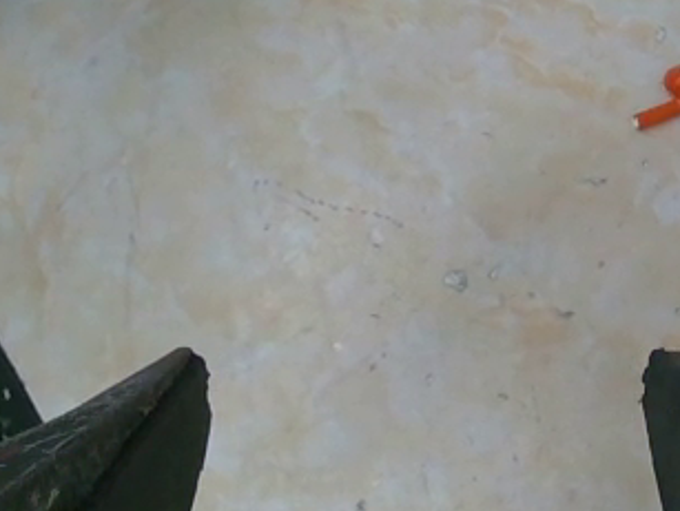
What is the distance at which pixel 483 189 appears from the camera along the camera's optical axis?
339mm

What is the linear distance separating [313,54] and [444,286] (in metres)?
0.124

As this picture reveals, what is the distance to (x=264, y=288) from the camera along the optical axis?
0.355 metres

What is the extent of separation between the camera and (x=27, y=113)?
1.382 ft

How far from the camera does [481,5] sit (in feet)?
1.198

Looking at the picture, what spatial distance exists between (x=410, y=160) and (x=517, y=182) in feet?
0.148

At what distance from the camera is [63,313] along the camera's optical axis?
380 mm

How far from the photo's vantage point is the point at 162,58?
0.408 metres

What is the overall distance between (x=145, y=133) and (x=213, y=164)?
3.9cm

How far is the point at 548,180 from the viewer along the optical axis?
1.087ft

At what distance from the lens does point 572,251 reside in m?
0.319

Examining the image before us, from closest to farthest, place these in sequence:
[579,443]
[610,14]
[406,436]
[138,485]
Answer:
[138,485], [579,443], [406,436], [610,14]

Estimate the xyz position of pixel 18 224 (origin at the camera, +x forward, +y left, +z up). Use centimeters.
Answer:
(40.2, 14.0, 1.4)

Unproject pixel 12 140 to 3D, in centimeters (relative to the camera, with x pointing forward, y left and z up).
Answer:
(41.9, 14.9, 5.3)

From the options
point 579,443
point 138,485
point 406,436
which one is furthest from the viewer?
point 406,436

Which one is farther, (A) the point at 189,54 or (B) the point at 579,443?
(A) the point at 189,54

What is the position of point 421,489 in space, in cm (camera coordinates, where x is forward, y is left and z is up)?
(31.0, -3.0, -8.4)

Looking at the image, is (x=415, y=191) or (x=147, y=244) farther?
(x=147, y=244)

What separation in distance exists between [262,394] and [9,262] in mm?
136

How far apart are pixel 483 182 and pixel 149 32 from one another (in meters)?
0.179

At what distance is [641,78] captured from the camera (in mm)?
332

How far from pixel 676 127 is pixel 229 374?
19.9 cm

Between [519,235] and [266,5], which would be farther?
[266,5]
